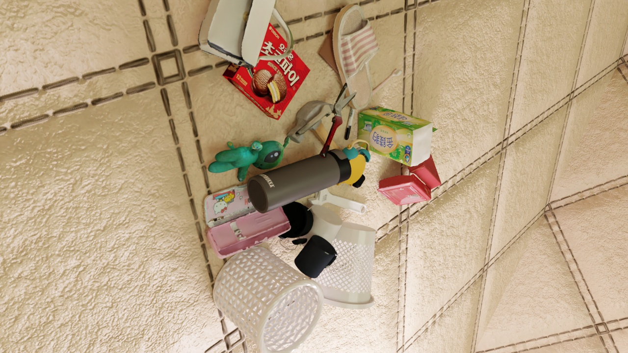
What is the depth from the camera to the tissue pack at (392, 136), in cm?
119.0
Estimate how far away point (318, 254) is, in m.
1.065
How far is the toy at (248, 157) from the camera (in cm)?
95.4
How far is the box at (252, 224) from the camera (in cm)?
101.7
